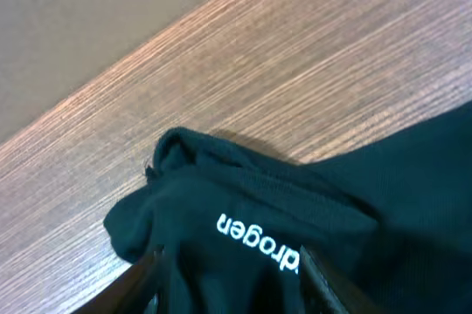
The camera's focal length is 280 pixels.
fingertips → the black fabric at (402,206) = 7.6 cm.
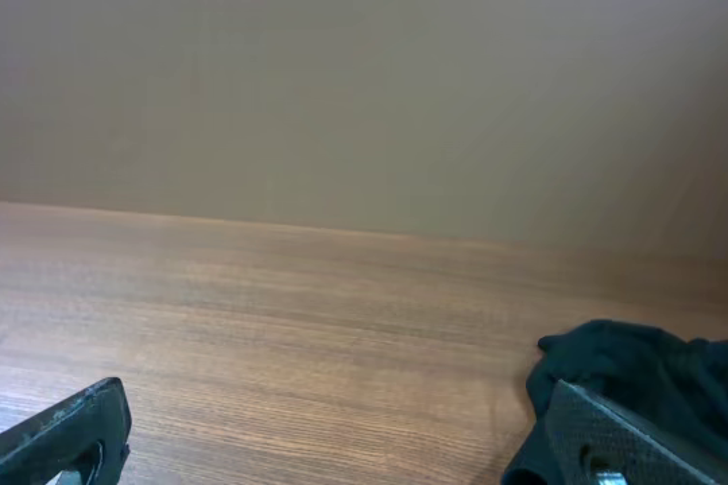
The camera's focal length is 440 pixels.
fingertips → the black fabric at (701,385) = 32.5 cm.
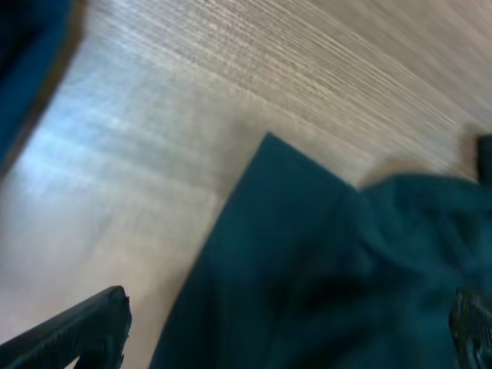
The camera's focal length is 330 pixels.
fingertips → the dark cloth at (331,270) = 14.7 cm.
